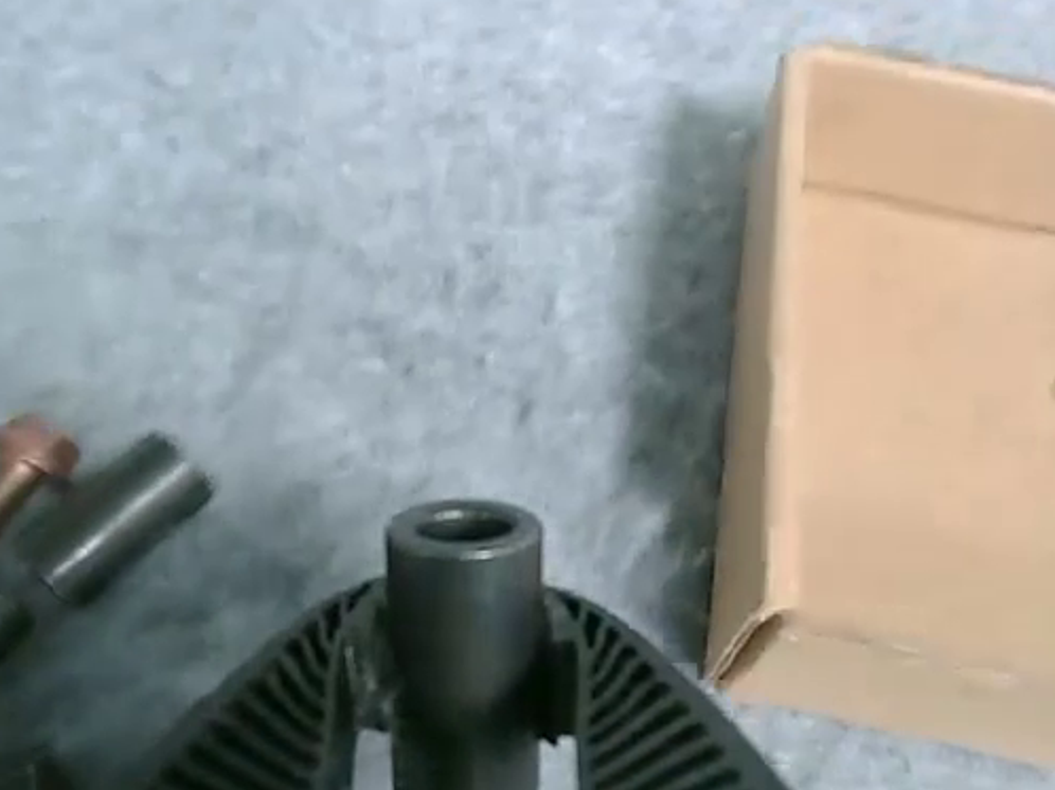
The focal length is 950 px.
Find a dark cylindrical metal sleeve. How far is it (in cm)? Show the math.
Position in the image: (462, 558)
Opposite edges: (394, 666), (538, 660)
Size in pixels = √((538 − 394)² + (666 − 660)²) = 144 px
Actual size ≈ 1.7 cm
Depth = focal length × actual size / size in pixels = 950 × 1.7 / 144 = 11.2 cm
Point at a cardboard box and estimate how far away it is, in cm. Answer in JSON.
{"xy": [943, 568], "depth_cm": 20.3}
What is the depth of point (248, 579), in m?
0.187
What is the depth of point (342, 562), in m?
0.191
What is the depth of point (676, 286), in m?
0.241
